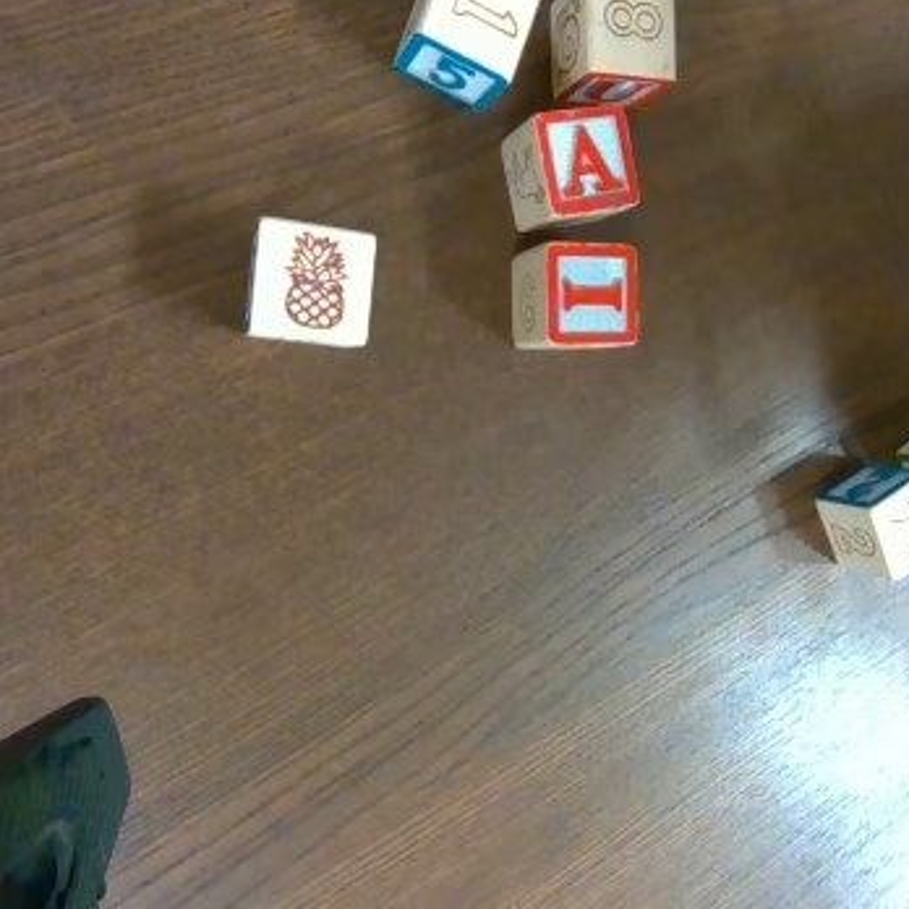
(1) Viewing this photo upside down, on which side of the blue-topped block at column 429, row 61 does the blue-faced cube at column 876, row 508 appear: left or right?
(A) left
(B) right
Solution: A
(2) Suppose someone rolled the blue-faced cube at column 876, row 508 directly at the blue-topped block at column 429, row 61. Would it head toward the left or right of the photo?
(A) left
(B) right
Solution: A
